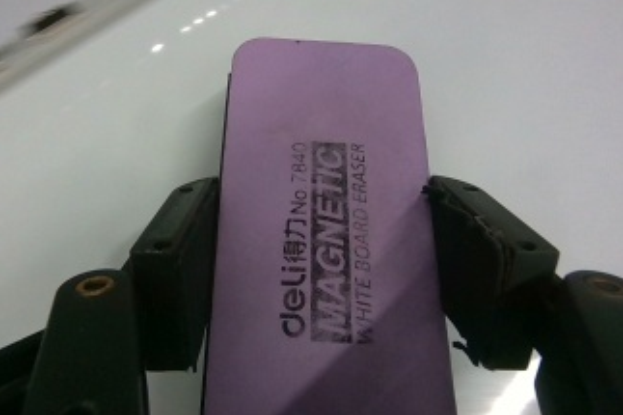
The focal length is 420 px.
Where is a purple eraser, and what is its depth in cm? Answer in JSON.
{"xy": [326, 352], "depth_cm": 7.6}
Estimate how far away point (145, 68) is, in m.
0.147
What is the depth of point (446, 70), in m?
0.147
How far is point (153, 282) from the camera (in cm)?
6.7
